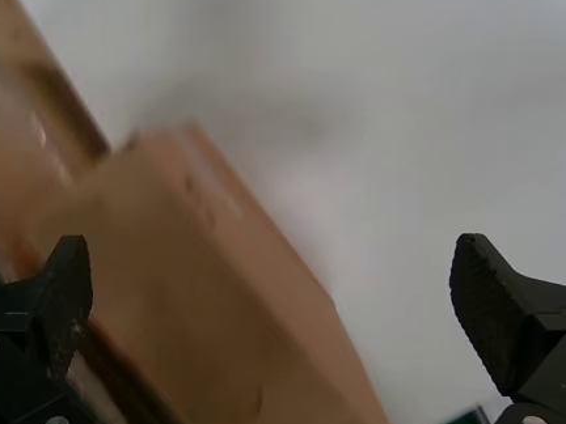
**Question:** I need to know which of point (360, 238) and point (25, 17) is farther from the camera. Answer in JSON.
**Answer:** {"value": "point (360, 238)"}

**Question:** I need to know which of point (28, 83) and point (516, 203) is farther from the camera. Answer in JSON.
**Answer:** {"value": "point (516, 203)"}

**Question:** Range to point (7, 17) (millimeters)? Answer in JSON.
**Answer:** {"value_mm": 368}

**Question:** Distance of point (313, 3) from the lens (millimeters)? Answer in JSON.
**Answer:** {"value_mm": 390}

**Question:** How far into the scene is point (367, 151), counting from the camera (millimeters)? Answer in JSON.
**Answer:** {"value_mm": 416}

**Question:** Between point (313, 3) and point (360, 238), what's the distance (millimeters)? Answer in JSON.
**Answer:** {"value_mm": 170}

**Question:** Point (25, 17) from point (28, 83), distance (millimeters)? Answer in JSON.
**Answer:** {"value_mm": 43}

